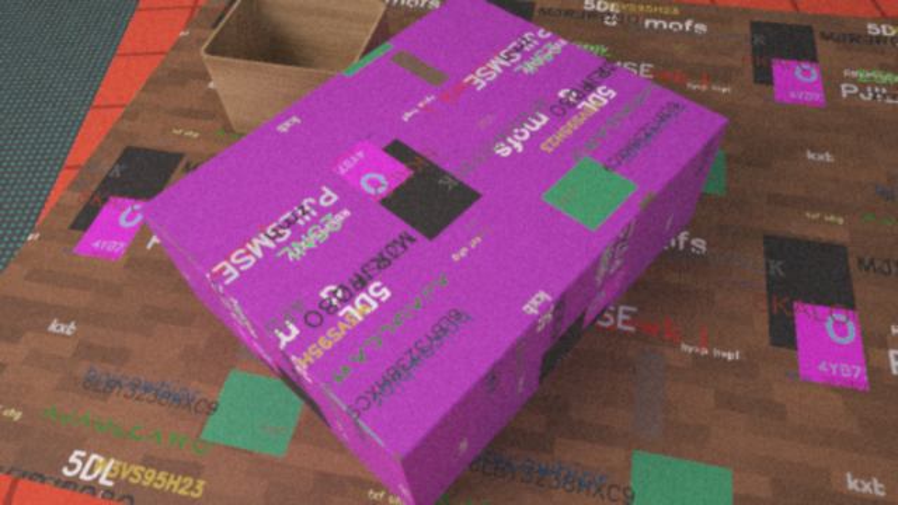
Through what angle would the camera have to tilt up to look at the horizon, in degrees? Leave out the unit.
54
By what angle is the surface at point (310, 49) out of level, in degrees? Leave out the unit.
90
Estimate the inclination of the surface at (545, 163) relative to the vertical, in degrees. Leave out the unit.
90
